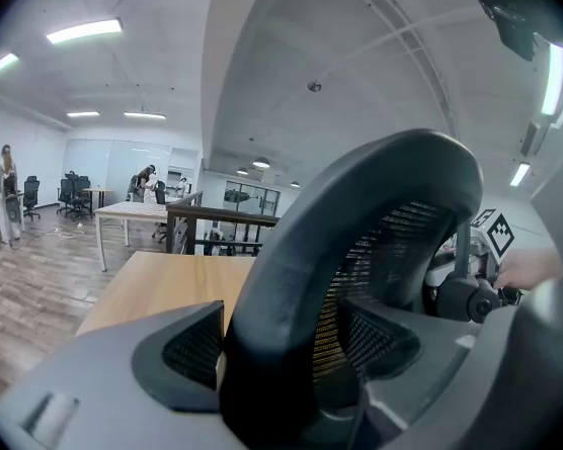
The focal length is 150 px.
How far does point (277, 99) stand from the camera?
2912 mm

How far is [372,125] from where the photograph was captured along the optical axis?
10.122ft

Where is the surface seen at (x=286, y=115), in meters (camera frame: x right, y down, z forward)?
(0.119, -2.848, 3.500)

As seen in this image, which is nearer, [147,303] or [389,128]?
[147,303]

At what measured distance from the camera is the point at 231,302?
21.31 inches

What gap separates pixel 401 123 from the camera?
2.60m

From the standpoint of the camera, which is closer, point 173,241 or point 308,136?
point 173,241

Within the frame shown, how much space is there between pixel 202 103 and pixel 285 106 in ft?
7.90

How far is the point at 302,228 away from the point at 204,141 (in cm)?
380.1

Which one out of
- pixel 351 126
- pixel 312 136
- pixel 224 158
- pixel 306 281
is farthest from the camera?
pixel 224 158

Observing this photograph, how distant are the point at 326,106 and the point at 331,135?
1201mm

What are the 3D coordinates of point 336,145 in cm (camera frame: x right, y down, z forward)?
(178.9, -261.4, 451.0)

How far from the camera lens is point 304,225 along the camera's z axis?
67 millimetres

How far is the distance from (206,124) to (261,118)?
2.24m

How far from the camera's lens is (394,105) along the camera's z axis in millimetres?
2175

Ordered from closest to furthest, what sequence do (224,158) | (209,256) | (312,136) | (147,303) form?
(147,303) < (209,256) < (312,136) < (224,158)

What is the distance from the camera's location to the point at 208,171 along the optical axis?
6.96m

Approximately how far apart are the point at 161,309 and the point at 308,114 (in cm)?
435.0

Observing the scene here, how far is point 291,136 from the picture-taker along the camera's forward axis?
177.87 inches

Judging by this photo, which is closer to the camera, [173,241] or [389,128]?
[173,241]

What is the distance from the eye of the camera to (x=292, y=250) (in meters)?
0.07

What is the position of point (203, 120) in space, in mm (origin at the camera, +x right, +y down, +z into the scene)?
(-1185, -1592, 1919)

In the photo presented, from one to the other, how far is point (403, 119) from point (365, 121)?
0.90 metres
